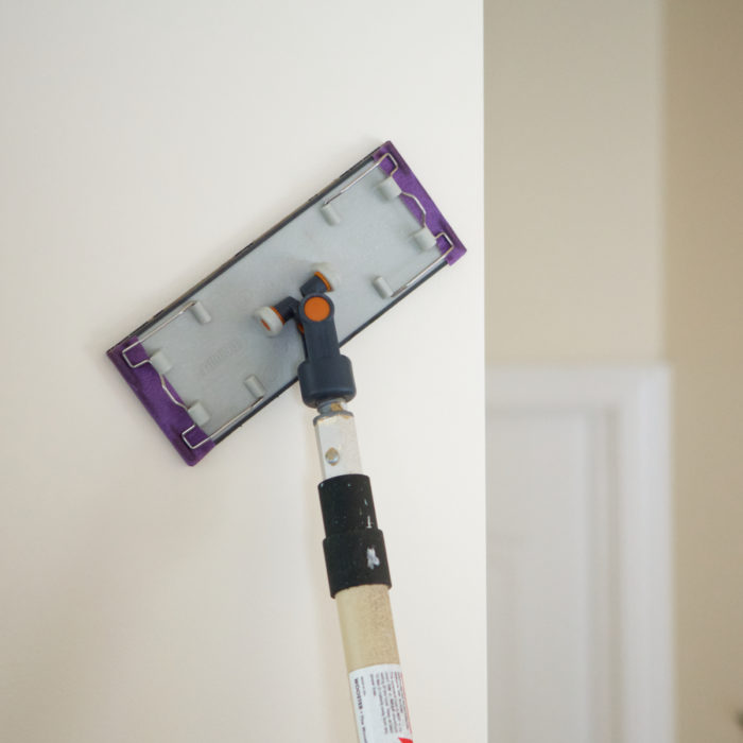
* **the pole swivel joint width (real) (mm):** 30
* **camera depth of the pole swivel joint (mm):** 663
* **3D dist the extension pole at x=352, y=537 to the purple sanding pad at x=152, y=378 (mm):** 174
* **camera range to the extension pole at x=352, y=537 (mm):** 629
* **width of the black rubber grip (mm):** 33
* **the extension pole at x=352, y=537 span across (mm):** 34
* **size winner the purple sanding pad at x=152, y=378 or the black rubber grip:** purple sanding pad
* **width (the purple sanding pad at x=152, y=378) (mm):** 87
